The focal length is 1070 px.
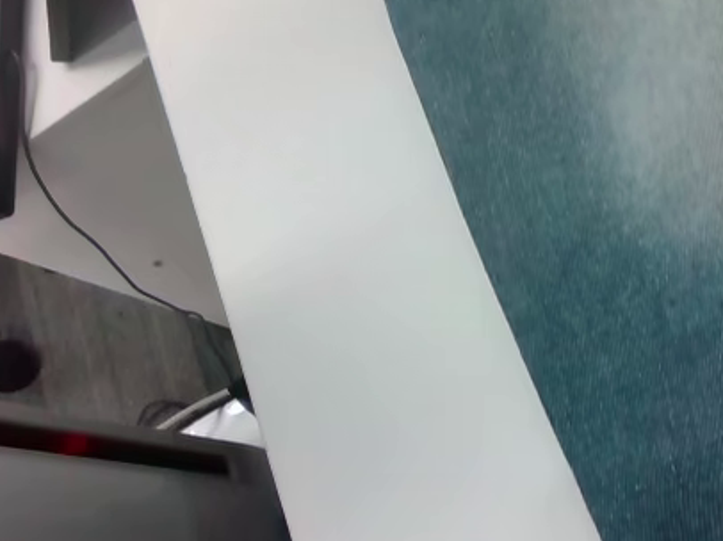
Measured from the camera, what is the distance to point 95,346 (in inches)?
56.87

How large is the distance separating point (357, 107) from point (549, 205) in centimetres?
6.8

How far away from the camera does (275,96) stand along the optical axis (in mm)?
308

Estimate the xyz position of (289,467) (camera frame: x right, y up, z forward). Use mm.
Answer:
(-18, -50, 274)

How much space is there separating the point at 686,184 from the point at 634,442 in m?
0.06

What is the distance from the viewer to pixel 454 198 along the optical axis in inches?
10.52

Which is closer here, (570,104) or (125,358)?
(570,104)

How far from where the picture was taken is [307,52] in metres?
0.31

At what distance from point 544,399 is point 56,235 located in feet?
1.90

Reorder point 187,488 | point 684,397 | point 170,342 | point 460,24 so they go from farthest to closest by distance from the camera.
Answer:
point 170,342 → point 187,488 → point 460,24 → point 684,397

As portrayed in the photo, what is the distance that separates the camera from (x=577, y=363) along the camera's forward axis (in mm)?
233

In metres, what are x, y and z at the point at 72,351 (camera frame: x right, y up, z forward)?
(-0.382, -0.108, 1.465)

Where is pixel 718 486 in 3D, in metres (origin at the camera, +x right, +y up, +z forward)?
(0.071, -0.043, 0.210)

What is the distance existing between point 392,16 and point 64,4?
43.9 centimetres

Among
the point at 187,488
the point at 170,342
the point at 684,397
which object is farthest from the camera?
the point at 170,342

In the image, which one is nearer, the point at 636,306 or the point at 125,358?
the point at 636,306

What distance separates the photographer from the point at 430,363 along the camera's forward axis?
258mm

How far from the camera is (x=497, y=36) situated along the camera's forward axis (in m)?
0.27

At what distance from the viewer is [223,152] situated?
1.030 feet

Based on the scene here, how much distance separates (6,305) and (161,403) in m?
0.34

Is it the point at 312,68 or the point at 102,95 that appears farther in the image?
the point at 102,95

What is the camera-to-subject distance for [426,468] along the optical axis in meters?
0.25
